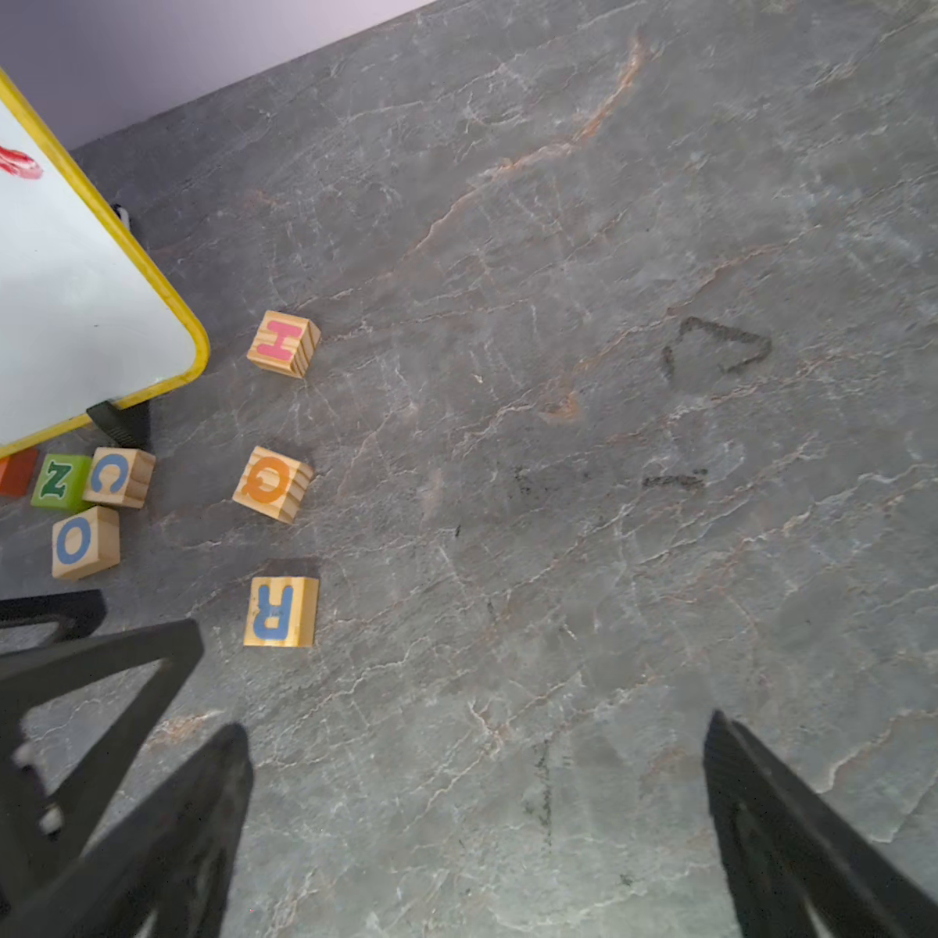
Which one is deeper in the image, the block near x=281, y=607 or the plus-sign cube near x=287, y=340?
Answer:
The plus-sign cube
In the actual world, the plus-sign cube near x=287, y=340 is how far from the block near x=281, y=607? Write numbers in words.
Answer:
Five inches
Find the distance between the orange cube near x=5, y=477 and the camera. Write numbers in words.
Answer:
Twelve inches
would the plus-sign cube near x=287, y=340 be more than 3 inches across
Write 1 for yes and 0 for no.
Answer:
0
